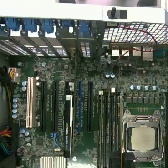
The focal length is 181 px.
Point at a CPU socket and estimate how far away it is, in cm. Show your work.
Position in the image: (142, 138)
Endpoints: (142, 115), (144, 160)
Apparent size = sqrt((144 - 142)**2 + (160 - 115)**2) = 45 px
Physical size ~ 8.2 cm
Distance = focal length * physical size / apparent size = 181 * 8.2 / 45 = 33.0 cm
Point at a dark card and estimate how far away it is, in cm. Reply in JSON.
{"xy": [68, 125], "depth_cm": 25.2}
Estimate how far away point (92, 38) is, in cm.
22.0
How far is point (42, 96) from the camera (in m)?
0.311
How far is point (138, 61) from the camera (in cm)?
33.5
